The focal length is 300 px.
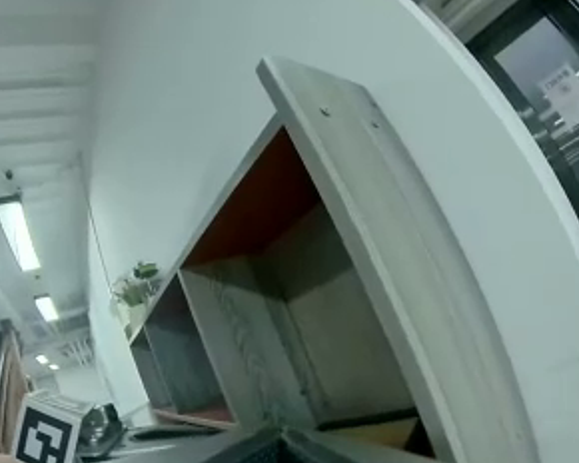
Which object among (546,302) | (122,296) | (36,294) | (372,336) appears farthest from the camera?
(36,294)

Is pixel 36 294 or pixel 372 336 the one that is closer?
pixel 372 336

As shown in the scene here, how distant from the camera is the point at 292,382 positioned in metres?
0.359

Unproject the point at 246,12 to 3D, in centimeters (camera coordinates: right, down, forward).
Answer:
(-6.4, -33.1, 41.0)

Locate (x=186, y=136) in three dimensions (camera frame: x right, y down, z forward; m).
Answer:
(-0.205, -0.194, 0.587)

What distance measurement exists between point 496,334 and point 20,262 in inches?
121.07

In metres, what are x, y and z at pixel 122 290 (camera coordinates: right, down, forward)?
(-0.469, 0.156, 0.771)

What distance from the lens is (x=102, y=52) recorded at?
1153mm

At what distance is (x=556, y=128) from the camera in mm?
1839

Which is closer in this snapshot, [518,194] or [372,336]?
[518,194]

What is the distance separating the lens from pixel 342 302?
0.340m

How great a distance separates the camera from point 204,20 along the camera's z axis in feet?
1.629

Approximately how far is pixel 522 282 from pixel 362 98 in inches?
8.03

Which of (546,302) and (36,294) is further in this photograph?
(36,294)

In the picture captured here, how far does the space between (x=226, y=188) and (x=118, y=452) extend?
0.250 meters

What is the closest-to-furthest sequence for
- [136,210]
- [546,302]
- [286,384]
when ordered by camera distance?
[546,302] → [286,384] → [136,210]

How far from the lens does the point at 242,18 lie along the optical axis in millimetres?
418

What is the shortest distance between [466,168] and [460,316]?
12.3 centimetres

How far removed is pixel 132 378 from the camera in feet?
5.267

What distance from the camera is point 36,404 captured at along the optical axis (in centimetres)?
18.7

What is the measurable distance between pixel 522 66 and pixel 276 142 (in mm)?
2832

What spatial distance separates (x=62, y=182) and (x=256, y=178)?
2.575 metres

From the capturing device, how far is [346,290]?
334mm
